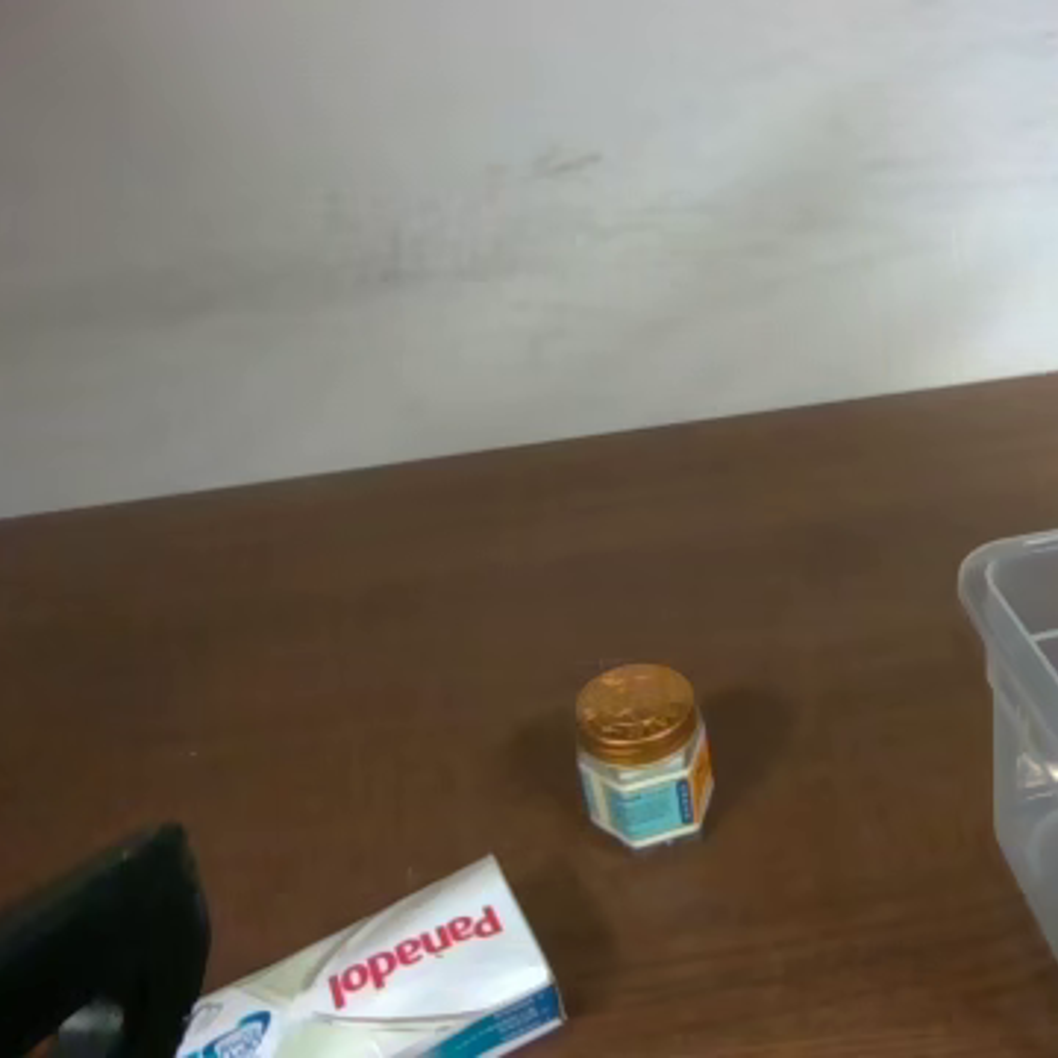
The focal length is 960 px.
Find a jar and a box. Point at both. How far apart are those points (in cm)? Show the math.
Jar: at (648, 780), depth ~ 30.7 cm
Box: at (424, 983), depth ~ 25.9 cm
Difference across the image ~ 7.4 cm
Depth difference = 30.7 - 25.9 = 4.8 cm
Distance = sqrt(difference across the image**2 + depth difference**2) = sqrt(7.4**2 + 4.8**2) = 8.8 cm
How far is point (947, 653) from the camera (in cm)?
39.2
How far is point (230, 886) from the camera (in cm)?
33.5
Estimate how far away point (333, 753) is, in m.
0.392
